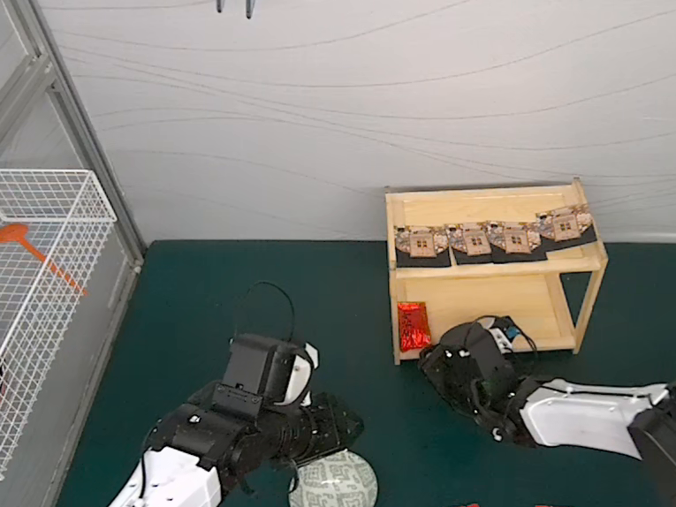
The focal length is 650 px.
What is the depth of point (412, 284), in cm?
114.7
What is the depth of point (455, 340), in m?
0.789
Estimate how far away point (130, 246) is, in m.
1.235
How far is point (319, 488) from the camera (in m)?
0.911
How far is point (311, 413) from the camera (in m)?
0.723
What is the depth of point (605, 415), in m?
0.612
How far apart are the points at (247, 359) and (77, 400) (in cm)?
61.8
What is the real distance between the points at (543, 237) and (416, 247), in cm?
18.9
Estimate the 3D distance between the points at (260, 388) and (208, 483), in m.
0.116
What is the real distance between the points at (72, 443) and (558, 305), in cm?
83.1
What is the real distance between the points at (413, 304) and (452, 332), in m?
0.285
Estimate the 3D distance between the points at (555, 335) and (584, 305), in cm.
9.9
